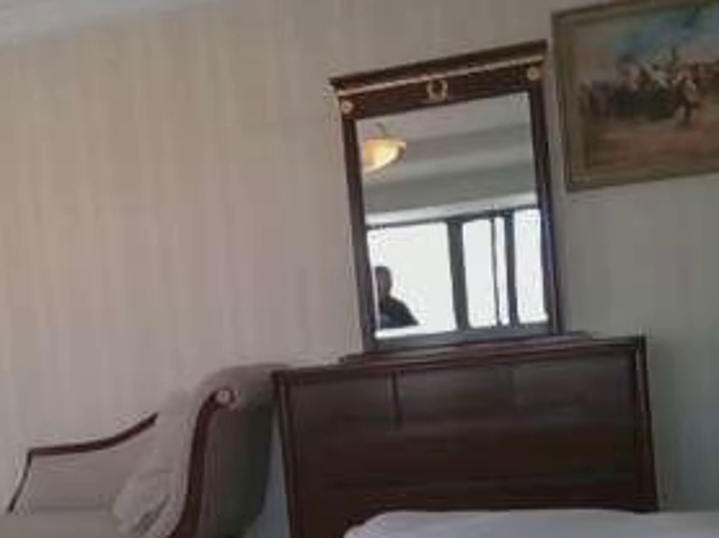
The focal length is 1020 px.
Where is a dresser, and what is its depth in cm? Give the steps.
Position in the image: (484, 425)
Endpoints: (282, 453), (647, 419)
Size in pixels = √((647 − 282)² + (453 − 419)²) = 367 px
Real size ≈ 114.0 cm
Distance from the camera = focal length × real size ÷ size in pixels = 1020 × 114.0 ÷ 367 = 316.8 cm
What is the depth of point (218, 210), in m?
3.878
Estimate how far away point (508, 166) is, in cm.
350.3
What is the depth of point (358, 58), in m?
3.666
